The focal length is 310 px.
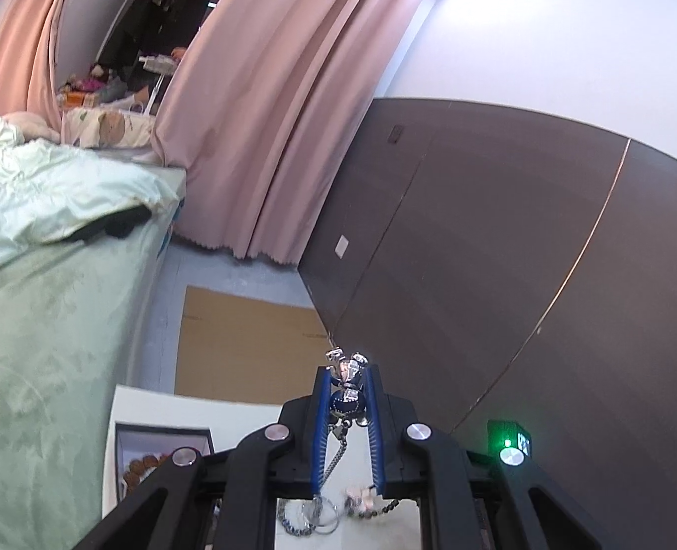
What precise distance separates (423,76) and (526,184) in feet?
3.11

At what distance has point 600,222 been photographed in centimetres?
50.4

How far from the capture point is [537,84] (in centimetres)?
70.0

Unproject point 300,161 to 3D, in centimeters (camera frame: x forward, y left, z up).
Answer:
(156.9, 20.5, 61.5)

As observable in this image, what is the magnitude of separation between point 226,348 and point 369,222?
0.81 meters

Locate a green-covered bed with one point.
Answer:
(25,328)

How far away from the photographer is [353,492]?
30.8cm

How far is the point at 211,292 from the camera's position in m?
1.37

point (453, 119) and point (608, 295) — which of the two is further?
point (453, 119)

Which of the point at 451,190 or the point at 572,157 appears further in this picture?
the point at 451,190

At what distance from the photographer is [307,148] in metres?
1.54

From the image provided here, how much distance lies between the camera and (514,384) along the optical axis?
62.1 centimetres

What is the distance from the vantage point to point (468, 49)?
1014 millimetres

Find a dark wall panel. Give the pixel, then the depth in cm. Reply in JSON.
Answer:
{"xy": [547, 253], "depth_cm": 62.4}

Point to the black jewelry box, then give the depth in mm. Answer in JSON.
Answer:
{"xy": [149, 447], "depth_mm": 243}

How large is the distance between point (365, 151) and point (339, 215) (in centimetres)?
37.5

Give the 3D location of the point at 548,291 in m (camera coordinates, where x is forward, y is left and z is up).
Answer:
(0.603, -0.499, -0.032)

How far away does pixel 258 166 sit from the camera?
59.08 inches

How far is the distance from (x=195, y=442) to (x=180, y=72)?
148.1cm

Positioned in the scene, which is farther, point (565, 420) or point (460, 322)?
point (460, 322)
